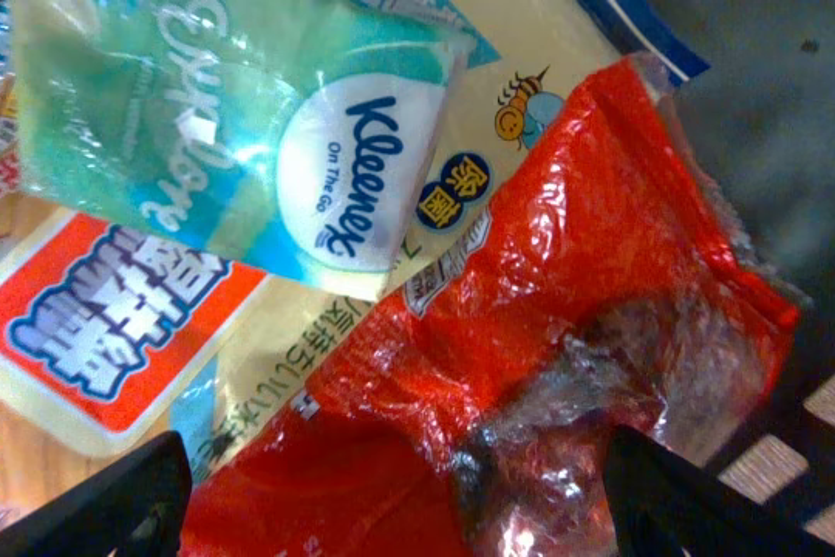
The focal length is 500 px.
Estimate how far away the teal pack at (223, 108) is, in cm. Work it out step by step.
Physical span ≈ 7.6 cm
Edges: (16, 44), (425, 170)
Span in pixels = √((425 - 16)² + (170 - 44)²) = 428 px
Distance = focal length × physical span / span in pixels = 500 × 7.6 / 428 = 8.9 cm
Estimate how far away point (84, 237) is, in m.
0.123
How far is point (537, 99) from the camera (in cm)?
12.2
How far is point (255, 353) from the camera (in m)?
0.127
